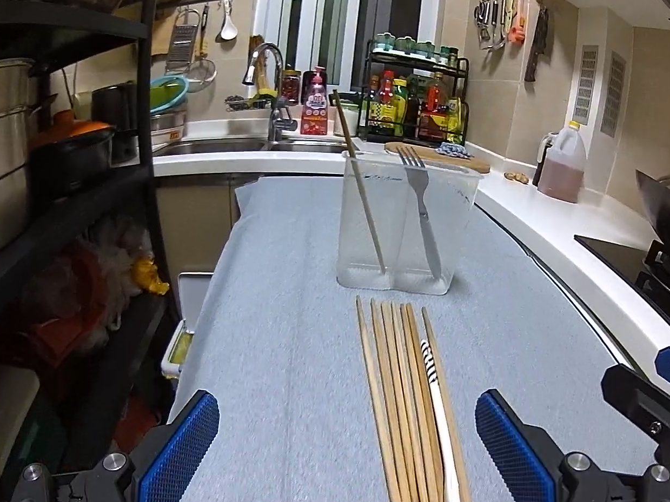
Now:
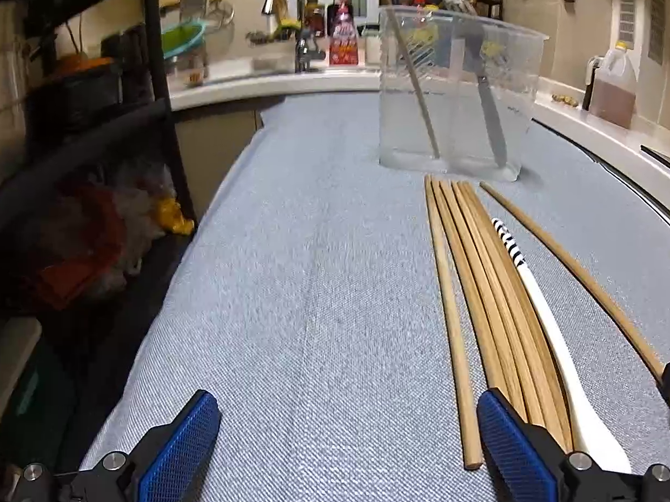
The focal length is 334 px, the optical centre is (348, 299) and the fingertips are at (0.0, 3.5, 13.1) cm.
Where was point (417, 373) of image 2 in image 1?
[352, 458]
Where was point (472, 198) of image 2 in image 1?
[406, 321]
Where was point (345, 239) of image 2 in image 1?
[309, 360]
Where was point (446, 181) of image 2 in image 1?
[388, 302]
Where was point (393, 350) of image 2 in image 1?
[338, 445]
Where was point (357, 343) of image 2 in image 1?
[317, 440]
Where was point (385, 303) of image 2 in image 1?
[335, 412]
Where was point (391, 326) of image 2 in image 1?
[338, 428]
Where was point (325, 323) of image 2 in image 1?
[298, 427]
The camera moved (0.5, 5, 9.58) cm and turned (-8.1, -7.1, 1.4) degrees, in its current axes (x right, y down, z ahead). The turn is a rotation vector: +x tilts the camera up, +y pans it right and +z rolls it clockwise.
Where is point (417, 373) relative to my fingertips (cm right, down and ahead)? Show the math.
In image 1: (352, 458)
Lens distortion: too large to triangulate
Depth ≈ 12.8 cm
Right of the camera = (x - centre x) * depth / focal length = (417 - 348) * 12.8 / 334 = 2.6 cm
Down from the camera = (y - centre y) * depth / focal length = (373 - 299) * 12.8 / 334 = 2.8 cm
From the fingertips = (right, down, depth) - fingertips = (2.6, 2.8, 12.8) - (0.0, 3.5, 13.1) = (2.6, -0.7, -0.3) cm
Is that point where the fingertips would close? maybe
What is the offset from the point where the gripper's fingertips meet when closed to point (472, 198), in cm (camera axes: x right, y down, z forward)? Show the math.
In image 1: (406, 321)
Lens distortion: too large to triangulate
Depth ≈ 24.2 cm
Right of the camera ≈ 9.7 cm
Down from the camera ≈ -8.0 cm
From the fingertips = (right, down, depth) - fingertips = (9.7, -8.0, 24.2) - (0.0, 3.5, 13.1) = (9.7, -11.5, 11.1) cm
Is that point where the fingertips would close? no
